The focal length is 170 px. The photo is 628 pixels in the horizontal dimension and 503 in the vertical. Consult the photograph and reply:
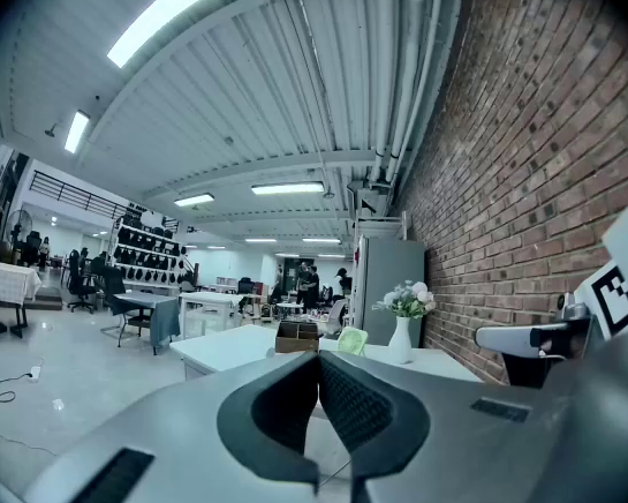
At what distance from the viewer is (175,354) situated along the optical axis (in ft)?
5.47

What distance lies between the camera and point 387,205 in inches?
109.81

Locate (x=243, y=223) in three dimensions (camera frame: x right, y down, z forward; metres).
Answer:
(-1.886, -0.775, 4.509)

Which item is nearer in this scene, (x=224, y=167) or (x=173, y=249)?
(x=224, y=167)

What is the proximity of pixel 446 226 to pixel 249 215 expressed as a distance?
4356 millimetres

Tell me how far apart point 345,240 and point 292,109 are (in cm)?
312.1

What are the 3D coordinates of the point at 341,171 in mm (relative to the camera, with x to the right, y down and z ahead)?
(444, -1308, 2707)

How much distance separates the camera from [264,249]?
436.0 centimetres

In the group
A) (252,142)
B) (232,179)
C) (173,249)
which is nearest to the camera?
(252,142)

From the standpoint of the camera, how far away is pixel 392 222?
2.05 meters

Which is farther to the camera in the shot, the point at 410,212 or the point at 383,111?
the point at 410,212

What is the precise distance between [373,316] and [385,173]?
2.00 m

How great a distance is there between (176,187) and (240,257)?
89.38 inches

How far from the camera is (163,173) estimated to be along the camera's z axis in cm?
277.9

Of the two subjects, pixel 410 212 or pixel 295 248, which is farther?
pixel 295 248

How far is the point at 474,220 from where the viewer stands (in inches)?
29.98

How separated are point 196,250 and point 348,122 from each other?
16.946 feet

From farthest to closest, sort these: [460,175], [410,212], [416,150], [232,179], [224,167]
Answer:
[232,179] → [224,167] → [410,212] → [416,150] → [460,175]

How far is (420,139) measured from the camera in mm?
1500

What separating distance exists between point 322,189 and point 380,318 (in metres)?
2.00

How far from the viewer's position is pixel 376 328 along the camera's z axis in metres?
1.30

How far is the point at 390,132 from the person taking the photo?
5.729ft

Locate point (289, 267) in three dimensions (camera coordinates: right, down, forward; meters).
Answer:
(-0.633, 0.406, 4.519)
